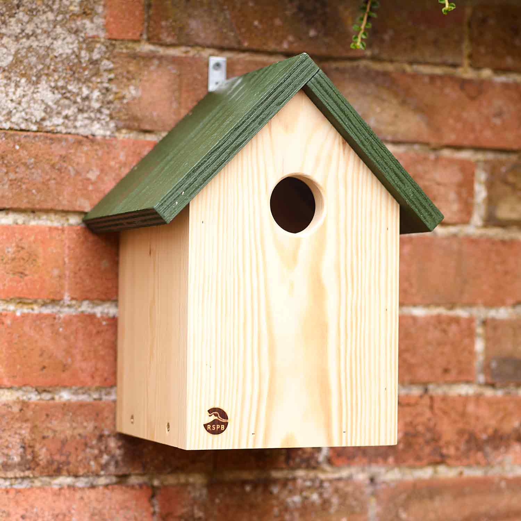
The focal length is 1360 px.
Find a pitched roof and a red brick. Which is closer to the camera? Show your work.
Pitched roof: pixel (232, 134), depth ≈ 90.2 cm
Red brick: pixel (408, 439), depth ≈ 110.3 cm
Comparison: 90.2 < 110.3
Closer: pitched roof
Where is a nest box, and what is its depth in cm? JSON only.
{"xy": [263, 269], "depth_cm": 92.0}
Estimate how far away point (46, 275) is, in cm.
102.8
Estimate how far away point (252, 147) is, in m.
0.919
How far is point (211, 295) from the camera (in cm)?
90.6
